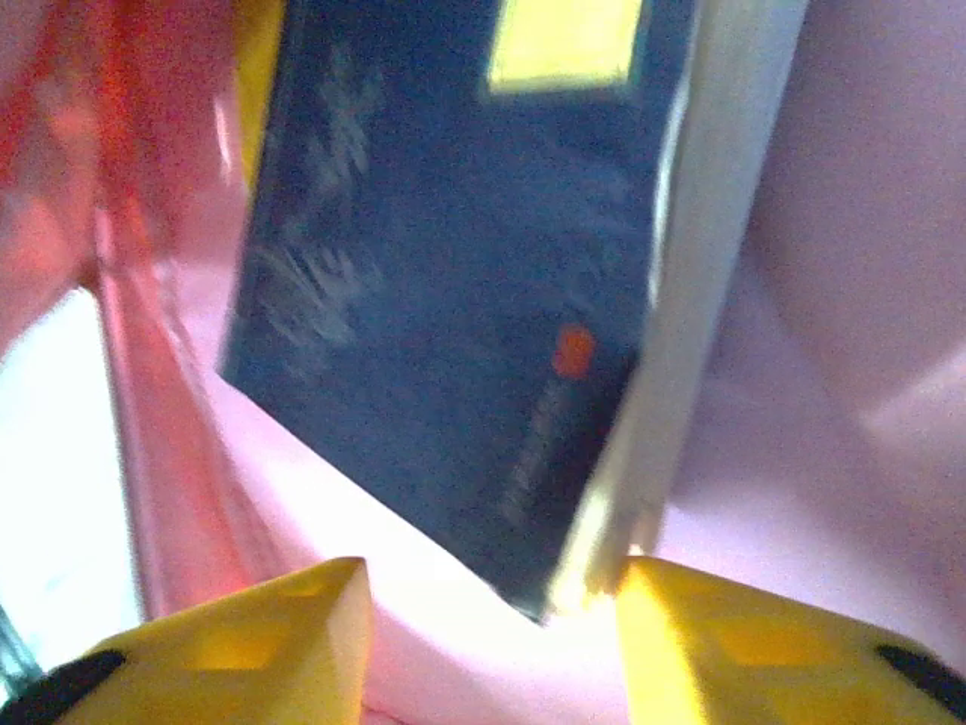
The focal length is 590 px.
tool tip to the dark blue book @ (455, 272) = 5.5cm
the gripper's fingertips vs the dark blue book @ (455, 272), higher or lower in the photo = lower
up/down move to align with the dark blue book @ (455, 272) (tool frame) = 4.0cm up
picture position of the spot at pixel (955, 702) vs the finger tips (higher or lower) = lower
